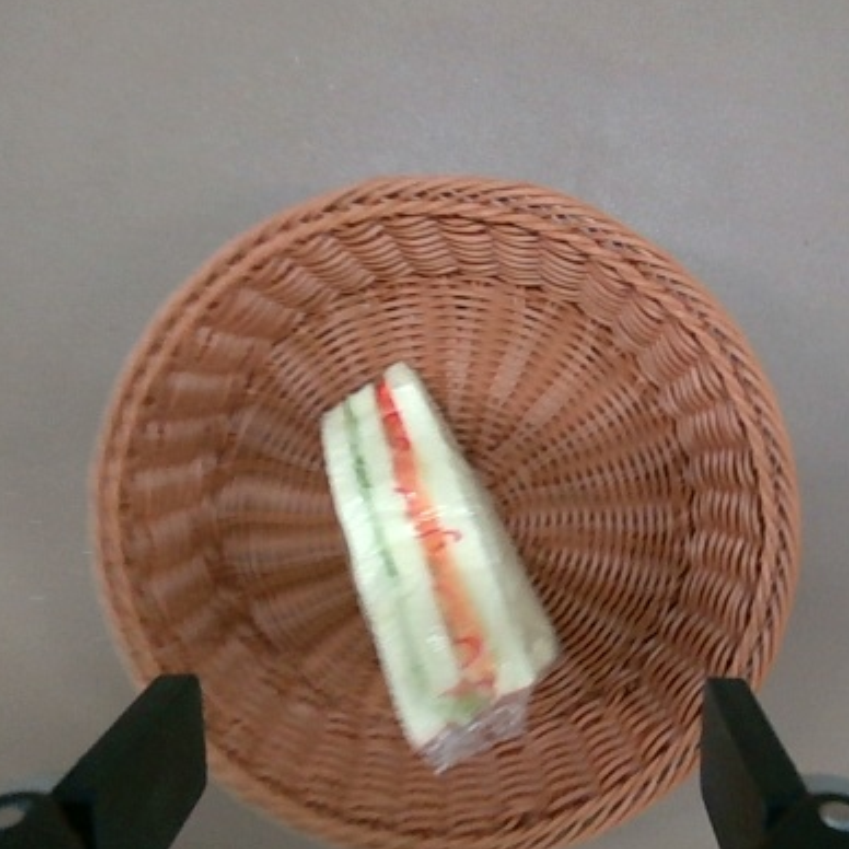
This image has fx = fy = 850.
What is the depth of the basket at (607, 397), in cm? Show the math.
True size: about 28.9 cm
Edges: (95, 520), (797, 520)
Size in the image = 797 - 95 = 702 px
Depth = focal length * true size / size in the image = 850 * 28.9 / 702 = 35.0 cm
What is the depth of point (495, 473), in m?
0.385
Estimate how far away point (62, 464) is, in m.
0.403
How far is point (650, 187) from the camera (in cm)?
38.3
